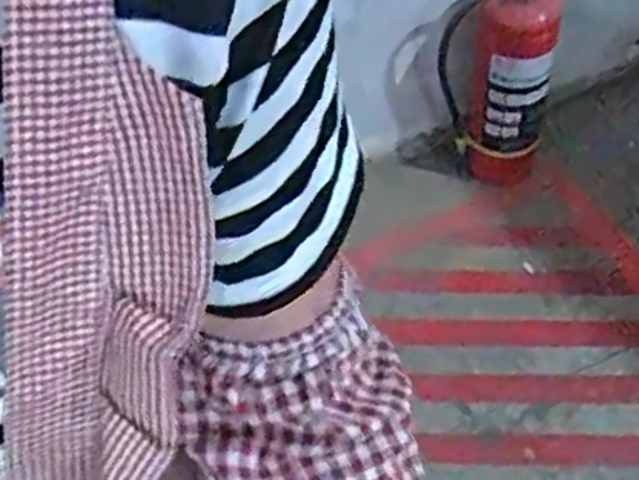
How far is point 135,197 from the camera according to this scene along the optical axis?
237 mm

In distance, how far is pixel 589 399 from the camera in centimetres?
151.9

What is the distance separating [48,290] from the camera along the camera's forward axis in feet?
0.792

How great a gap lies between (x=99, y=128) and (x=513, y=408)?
1.349 m

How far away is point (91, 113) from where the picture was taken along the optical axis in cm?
22.7

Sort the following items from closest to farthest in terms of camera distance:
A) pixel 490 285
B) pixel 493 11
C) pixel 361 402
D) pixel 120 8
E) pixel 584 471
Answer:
pixel 120 8 → pixel 361 402 → pixel 584 471 → pixel 493 11 → pixel 490 285

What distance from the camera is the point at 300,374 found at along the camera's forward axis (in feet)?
1.252

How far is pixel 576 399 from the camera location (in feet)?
5.047

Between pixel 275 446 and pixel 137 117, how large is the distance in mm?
216

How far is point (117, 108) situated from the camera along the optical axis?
22.8cm

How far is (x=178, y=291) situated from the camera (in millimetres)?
242

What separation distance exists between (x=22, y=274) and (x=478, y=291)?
1.539m

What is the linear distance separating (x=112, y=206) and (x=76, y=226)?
0.035 ft

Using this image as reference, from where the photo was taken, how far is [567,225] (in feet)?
5.601

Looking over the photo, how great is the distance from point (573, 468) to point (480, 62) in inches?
28.27

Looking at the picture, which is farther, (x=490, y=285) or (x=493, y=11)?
(x=490, y=285)

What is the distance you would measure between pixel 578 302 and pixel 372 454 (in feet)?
4.359

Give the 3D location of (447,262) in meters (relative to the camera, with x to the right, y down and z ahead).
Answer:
(0.250, 0.044, 1.761)

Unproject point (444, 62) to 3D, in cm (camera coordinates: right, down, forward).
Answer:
(22.9, -32.4, 165.6)

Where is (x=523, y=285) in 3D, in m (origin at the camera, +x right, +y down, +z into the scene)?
(0.388, 0.086, 1.712)

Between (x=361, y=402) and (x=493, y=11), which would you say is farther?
(x=493, y=11)

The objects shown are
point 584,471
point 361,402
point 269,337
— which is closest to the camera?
point 269,337

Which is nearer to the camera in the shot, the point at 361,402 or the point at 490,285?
the point at 361,402
